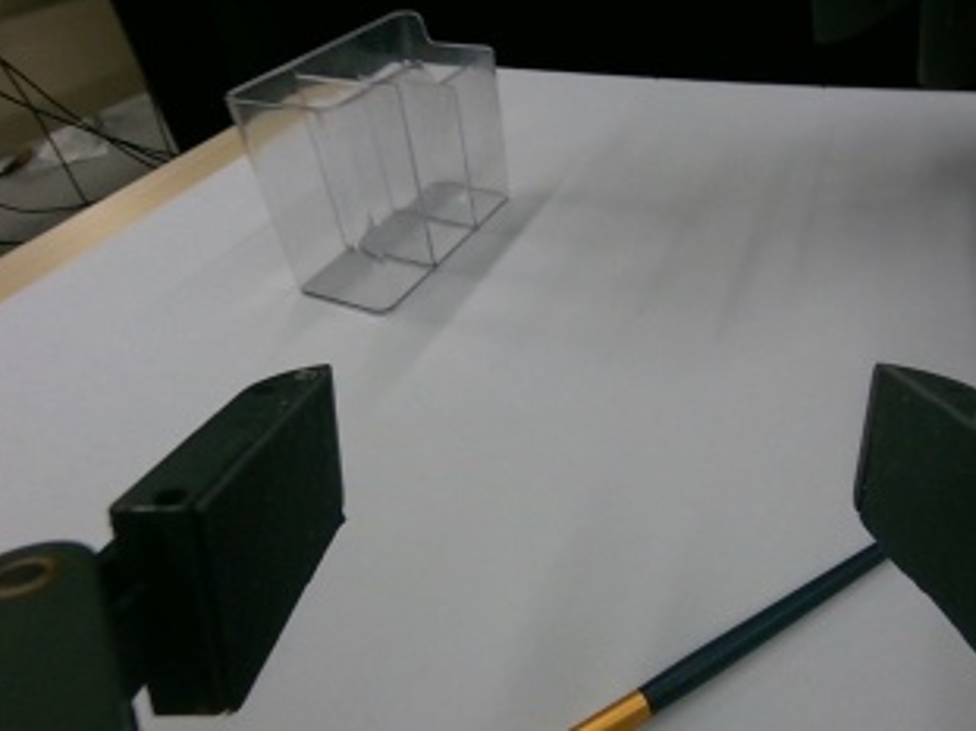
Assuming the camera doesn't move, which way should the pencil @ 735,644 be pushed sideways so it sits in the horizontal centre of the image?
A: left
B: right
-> A
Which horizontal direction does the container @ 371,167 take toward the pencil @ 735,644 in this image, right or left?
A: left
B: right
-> B
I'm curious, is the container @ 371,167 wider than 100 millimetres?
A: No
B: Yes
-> B
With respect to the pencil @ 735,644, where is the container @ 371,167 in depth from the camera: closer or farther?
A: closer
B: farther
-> B
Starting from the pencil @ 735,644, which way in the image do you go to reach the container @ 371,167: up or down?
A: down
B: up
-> B
